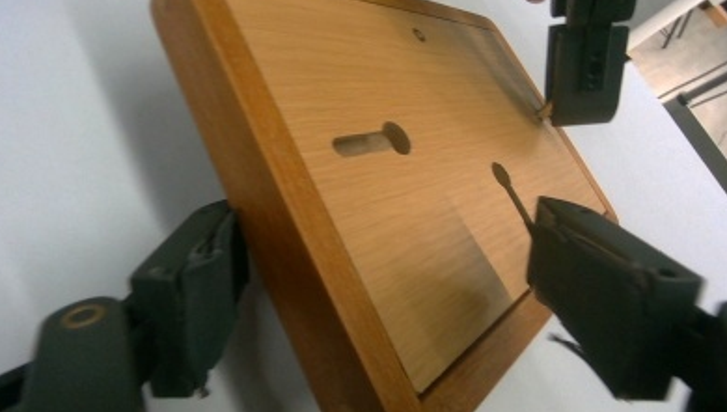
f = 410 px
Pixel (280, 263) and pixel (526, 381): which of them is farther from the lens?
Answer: Pixel (526, 381)
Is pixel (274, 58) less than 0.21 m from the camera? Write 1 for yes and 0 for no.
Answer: 1
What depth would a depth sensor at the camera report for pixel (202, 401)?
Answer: 0.092 m
